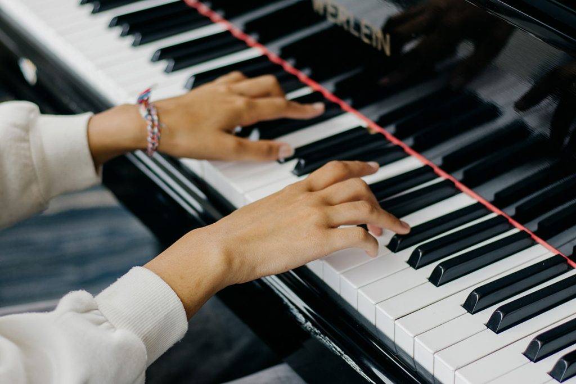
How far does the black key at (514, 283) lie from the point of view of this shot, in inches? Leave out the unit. 35.0
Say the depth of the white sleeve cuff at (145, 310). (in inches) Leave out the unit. 34.6
